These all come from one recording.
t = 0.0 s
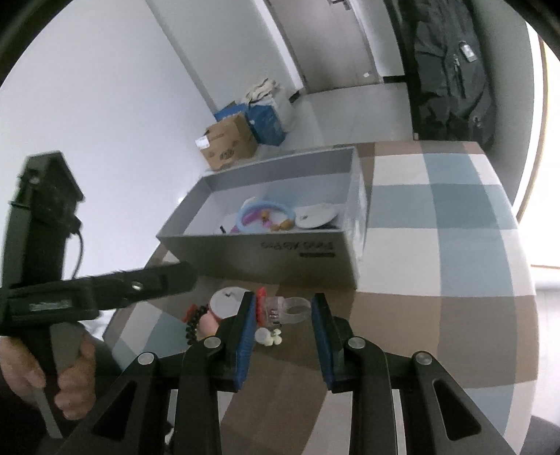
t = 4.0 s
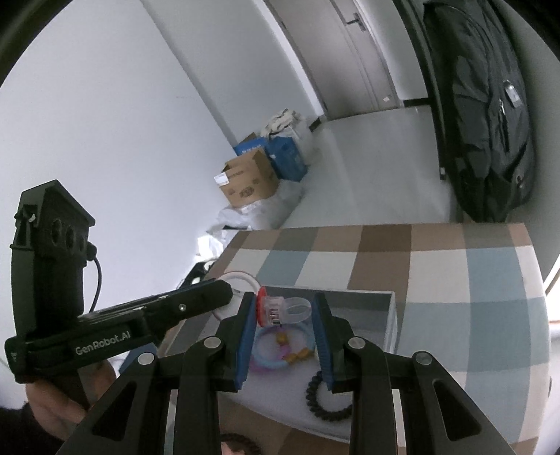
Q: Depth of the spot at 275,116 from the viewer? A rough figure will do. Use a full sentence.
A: The range from the camera to the spot at 275,116 is 137 cm.
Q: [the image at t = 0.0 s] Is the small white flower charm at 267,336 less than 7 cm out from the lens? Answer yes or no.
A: No.
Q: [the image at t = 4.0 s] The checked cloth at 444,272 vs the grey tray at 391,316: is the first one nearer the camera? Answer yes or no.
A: No.
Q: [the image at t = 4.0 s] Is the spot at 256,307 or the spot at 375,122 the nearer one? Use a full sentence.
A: Of the two, the spot at 256,307 and the spot at 375,122, the one nearest the camera is the spot at 256,307.
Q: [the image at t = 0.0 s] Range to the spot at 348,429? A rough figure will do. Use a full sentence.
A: The spot at 348,429 lies at roughly 9 cm from the camera.
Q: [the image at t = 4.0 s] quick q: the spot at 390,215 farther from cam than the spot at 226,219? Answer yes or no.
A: No.
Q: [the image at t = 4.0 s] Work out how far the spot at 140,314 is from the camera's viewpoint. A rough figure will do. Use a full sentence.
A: The depth of the spot at 140,314 is 9 cm.
